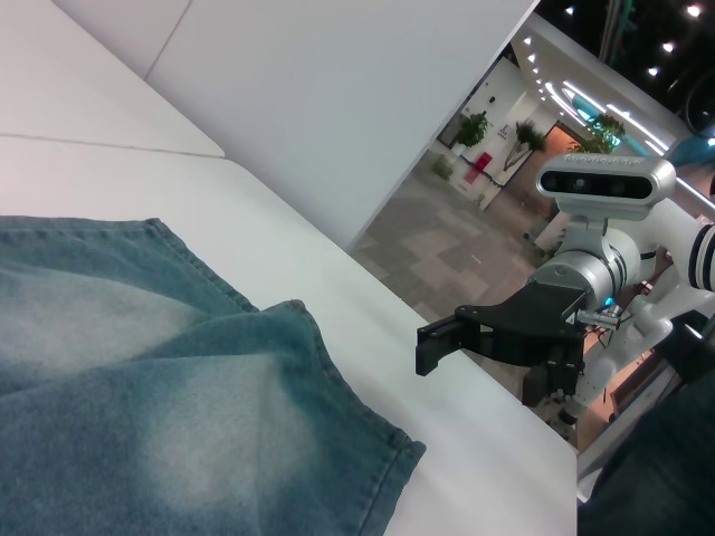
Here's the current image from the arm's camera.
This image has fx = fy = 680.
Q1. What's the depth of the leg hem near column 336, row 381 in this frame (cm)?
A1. 51.3 cm.

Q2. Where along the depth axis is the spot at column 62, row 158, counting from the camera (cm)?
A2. 58.6 cm.

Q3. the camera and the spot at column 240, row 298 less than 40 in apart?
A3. Yes.

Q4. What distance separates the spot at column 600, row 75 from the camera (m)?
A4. 5.461 m.

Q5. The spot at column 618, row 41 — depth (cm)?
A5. 524.4 cm.

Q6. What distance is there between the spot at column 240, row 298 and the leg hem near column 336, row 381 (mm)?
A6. 115 mm.

